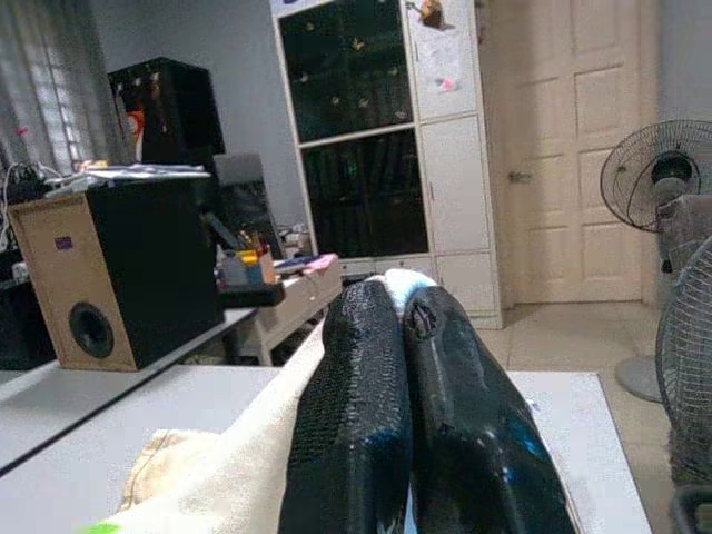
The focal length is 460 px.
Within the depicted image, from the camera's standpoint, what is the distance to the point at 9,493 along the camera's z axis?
53.1 centimetres

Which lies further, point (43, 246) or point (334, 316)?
point (43, 246)

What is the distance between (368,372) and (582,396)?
58.7cm

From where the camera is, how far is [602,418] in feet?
1.666

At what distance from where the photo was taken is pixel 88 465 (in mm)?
562

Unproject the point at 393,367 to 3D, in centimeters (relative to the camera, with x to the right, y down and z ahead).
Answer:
(0.5, 1.5, 6.6)

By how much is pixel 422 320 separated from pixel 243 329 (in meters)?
1.135

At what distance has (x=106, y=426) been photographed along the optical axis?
0.658 m

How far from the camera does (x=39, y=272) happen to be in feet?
2.847

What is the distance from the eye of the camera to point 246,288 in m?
1.154

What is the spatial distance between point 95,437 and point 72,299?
334mm

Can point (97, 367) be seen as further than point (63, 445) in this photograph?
Yes

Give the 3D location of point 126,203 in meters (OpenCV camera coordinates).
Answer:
(-0.437, -0.121, 0.839)

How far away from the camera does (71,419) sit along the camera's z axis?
691mm

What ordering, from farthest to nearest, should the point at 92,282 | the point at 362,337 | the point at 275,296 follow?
the point at 275,296
the point at 92,282
the point at 362,337

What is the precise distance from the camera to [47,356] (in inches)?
37.13

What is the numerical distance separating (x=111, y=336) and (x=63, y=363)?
167 mm

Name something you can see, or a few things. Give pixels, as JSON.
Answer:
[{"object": "cloth", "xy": [239, 468]}]
